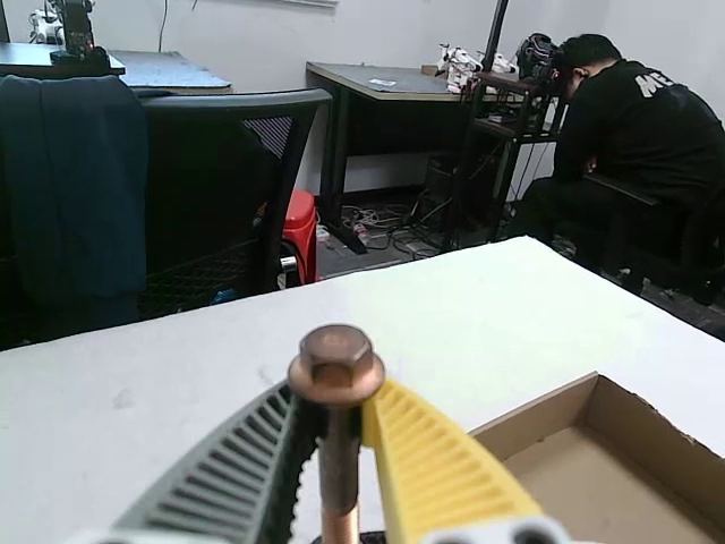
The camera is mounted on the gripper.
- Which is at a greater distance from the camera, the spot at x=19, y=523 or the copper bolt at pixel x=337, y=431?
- the spot at x=19, y=523
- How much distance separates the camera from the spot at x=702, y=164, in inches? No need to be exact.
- 56 inches
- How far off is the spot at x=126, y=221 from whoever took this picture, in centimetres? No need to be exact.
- 56 centimetres
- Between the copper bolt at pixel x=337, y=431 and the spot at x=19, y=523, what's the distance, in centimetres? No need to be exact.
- 32 centimetres
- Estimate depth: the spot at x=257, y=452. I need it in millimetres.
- 93 millimetres
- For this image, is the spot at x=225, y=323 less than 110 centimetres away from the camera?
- yes
